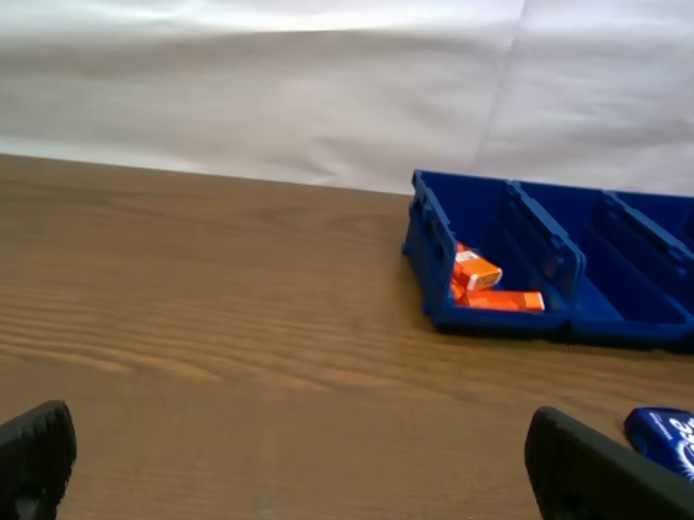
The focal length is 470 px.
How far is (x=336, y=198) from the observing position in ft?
1.911

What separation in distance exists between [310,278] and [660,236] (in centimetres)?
29.6

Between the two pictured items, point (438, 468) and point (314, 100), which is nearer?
point (438, 468)

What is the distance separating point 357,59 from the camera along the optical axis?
530 millimetres

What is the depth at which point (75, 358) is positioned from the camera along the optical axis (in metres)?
0.303

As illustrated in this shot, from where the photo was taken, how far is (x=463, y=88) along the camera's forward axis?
553 mm

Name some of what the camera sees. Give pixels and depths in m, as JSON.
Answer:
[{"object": "creased white sheet", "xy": [200, 72], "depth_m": 0.528}]

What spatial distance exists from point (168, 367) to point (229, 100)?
0.355 metres

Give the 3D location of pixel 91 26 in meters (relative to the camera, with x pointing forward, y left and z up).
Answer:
(0.495, 0.287, 0.264)

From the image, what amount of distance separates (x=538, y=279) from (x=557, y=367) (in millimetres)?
72

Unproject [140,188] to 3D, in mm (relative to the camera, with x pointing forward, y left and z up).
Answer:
(530, 244, 85)

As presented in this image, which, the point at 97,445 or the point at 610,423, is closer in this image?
the point at 97,445

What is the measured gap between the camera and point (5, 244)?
39.6 cm

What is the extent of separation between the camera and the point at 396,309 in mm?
411

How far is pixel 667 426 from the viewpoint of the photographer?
312mm

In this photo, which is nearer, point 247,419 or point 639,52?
point 247,419

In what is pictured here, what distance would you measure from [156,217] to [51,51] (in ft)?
0.803

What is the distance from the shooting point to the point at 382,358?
35.6cm
